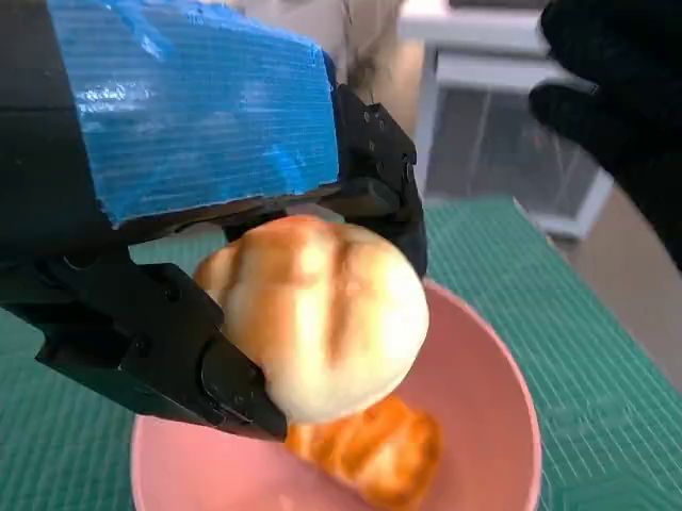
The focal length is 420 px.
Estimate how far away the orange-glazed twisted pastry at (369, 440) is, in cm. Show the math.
Actual span ≈ 5.4 cm
Endpoints: (345, 484), (395, 396)
Apparent span = sqrt((395 - 345)^2 + (484 - 396)^2) = 101 px
Distance from the camera = focal length * actual span / apparent span = 420 * 5.4 / 101 = 22.5 cm
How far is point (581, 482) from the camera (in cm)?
26.1
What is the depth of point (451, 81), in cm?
89.2
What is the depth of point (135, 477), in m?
0.18
